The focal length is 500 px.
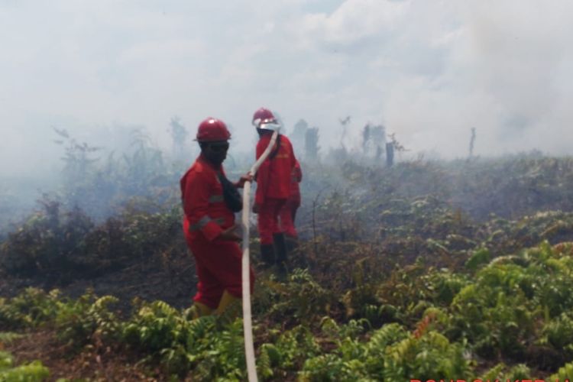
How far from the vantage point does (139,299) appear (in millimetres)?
5559

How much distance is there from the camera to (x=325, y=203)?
35.5ft

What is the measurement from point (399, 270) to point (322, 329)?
5.06ft

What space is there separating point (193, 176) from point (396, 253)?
12.6 ft

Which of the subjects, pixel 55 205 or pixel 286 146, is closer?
pixel 286 146

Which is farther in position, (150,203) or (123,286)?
(150,203)

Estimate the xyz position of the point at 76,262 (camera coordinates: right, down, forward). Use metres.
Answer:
(-3.17, 1.07, 7.48)

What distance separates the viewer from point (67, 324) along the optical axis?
4418 mm

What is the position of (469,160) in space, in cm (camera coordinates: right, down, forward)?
(767, -126, 2084)

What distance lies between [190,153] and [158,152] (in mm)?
19291

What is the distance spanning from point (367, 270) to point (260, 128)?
88.5 inches

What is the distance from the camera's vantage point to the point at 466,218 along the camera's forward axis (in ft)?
30.2

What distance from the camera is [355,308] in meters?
5.05

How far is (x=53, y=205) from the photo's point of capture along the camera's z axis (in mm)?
8711

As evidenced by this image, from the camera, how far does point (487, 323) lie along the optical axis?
423 cm

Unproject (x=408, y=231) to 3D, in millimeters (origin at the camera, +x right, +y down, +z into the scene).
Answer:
(2232, 749, 9109)

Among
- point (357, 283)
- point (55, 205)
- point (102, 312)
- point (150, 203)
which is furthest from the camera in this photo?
point (150, 203)

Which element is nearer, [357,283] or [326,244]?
[357,283]

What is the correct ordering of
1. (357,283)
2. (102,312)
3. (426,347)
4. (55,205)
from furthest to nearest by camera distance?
(55,205), (357,283), (102,312), (426,347)

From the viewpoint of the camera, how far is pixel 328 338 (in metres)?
4.40

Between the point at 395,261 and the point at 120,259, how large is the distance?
13.3 feet

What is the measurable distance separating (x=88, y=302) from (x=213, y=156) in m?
2.40

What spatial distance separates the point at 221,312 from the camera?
4.57 meters
